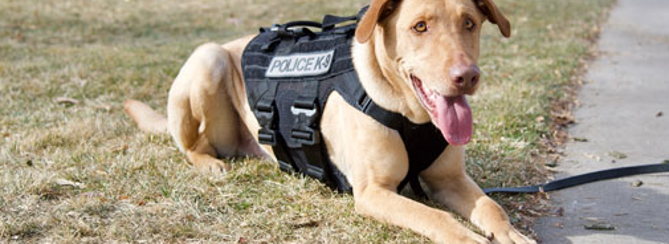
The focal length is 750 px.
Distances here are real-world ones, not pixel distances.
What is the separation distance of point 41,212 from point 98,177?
59 centimetres

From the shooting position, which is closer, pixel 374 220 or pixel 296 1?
pixel 374 220

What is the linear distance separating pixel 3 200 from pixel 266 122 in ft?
4.49

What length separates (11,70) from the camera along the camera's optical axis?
7126mm

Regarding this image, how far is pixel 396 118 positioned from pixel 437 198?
54 cm

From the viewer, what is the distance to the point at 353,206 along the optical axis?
146 inches

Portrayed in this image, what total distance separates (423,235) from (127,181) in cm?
180

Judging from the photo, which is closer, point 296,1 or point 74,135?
point 74,135

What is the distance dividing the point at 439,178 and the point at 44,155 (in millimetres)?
2481

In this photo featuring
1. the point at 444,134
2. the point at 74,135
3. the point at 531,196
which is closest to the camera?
the point at 444,134

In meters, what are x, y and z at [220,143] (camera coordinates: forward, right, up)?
(4.63, -0.70, -0.13)

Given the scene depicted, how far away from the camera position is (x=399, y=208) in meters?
3.32

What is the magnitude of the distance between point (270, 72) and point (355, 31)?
777 mm

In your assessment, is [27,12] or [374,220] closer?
[374,220]

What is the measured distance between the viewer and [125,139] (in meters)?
5.05

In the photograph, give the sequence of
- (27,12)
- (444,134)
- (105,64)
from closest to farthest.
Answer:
(444,134) → (105,64) → (27,12)

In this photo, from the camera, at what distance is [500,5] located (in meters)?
11.3

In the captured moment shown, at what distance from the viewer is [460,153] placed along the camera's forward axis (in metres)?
3.67

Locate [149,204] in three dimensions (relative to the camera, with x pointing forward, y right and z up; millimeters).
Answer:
(3795, -926, -414)

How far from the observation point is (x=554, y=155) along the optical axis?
4.61 meters

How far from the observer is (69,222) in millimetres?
3529

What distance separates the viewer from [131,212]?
3.64 meters

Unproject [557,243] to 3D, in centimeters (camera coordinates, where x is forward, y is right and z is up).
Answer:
(326, 98, -54)
